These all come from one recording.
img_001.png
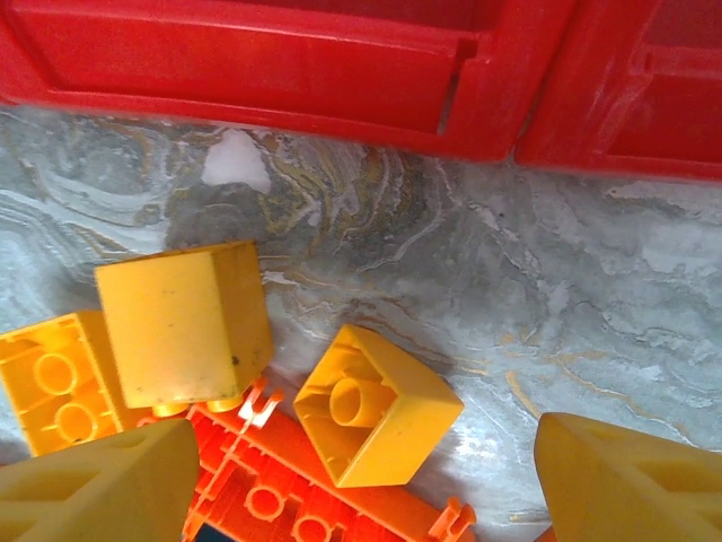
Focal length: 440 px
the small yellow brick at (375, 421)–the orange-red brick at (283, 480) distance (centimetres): 3.5
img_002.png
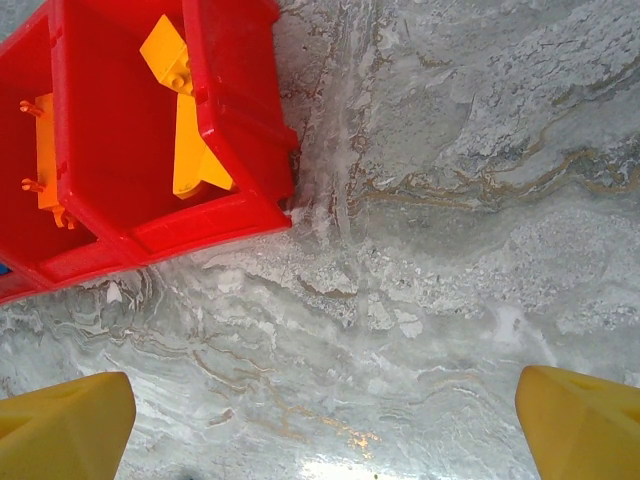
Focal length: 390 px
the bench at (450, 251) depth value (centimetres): 19.2
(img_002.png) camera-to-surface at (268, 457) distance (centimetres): 24.0
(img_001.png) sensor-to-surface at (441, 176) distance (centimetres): 12.8
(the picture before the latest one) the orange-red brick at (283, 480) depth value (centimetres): 12.7
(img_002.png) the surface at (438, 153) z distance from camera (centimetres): 19.8
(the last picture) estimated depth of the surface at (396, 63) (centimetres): 21.2
